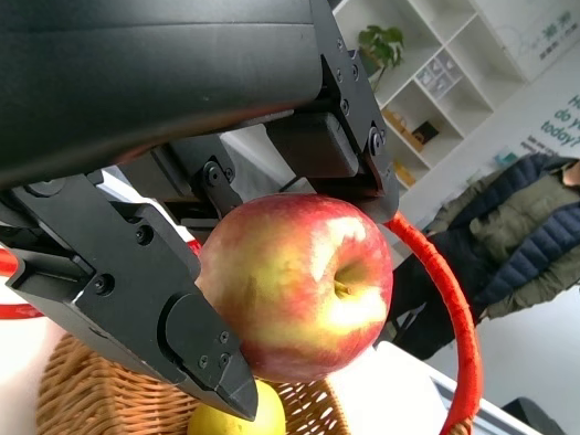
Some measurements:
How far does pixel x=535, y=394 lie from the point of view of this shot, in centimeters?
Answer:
~237.6 cm
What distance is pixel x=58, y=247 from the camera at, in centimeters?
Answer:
~8.3 cm
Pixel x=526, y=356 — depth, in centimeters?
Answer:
~250.8 cm
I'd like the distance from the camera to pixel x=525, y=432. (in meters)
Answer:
~0.870 m
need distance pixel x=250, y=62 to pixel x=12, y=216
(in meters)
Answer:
~0.049 m
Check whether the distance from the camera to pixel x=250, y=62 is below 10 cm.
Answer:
Yes
